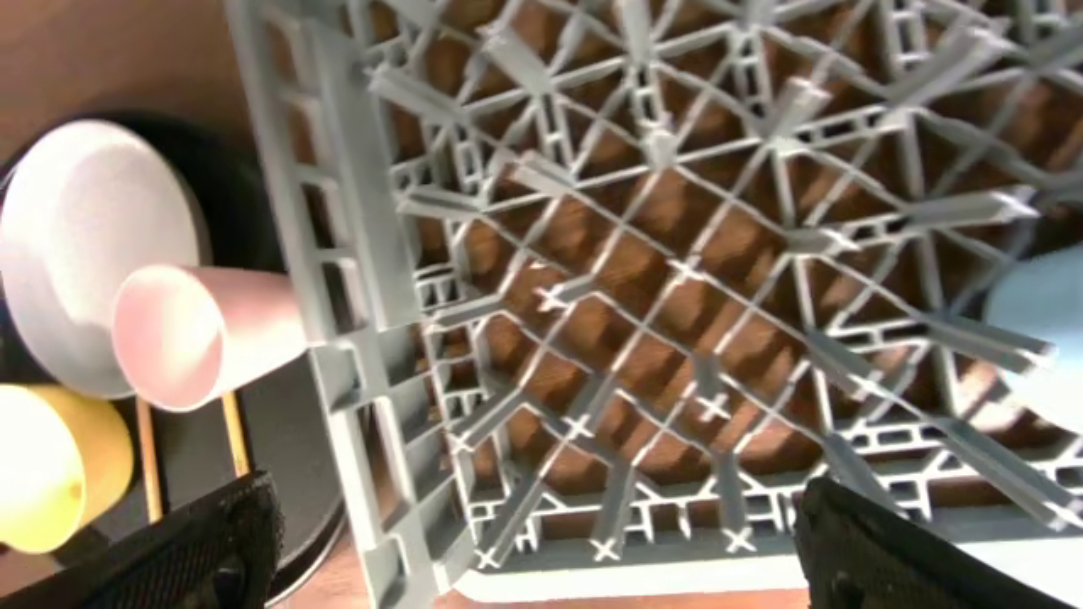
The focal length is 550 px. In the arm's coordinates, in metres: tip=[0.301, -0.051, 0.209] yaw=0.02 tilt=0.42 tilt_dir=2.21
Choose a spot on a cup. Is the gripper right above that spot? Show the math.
Cup: at (73, 430)
Spot straight below the gripper: (637, 334)
Gap right in the picture: about -0.375 m
Gap up in the picture: about -0.080 m
Picture right, in the arm's axes = (cos(yaw), sin(yaw)) = (cos(0.02), sin(0.02)) = (1.000, 0.020)
Picture up, in the arm's axes = (-sin(yaw), cos(yaw)) = (-0.020, 1.000)
Move = gap right * picture right + gap up * picture up = -0.375 * (1.000, 0.020) + (-0.080) * (-0.020, 1.000) = (-0.373, -0.087) m
New position = tip + move = (0.301, -0.051) + (-0.373, -0.087) = (-0.072, -0.138) m
Length of the move = sqrt((-0.373)^2 + (-0.087)^2) = 0.383 m
Lined up (within 0.02 m)? 0.383 >= 0.02, so no
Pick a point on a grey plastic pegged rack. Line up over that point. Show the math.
Grey plastic pegged rack: at (731, 185)
Spot straight below the gripper: (637, 334)
Gap right in the picture: about 0.047 m
Gap up in the picture: about 0.079 m
Picture right, in the arm's axes = (cos(yaw), sin(yaw)) = (cos(0.02), sin(0.02)) = (1.000, 0.020)
Picture up, in the arm's axes = (-sin(yaw), cos(yaw)) = (-0.020, 1.000)
Move = gap right * picture right + gap up * picture up = 0.047 * (1.000, 0.020) + 0.079 * (-0.020, 1.000) = (0.045, 0.080) m
New position = tip + move = (0.301, -0.051) + (0.045, 0.080) = (0.346, 0.029) m
Length of the move = sqrt(0.045^2 + 0.080^2) = 0.092 m
Lined up before the move (within 0.02 m)? 0.092 >= 0.02, so no
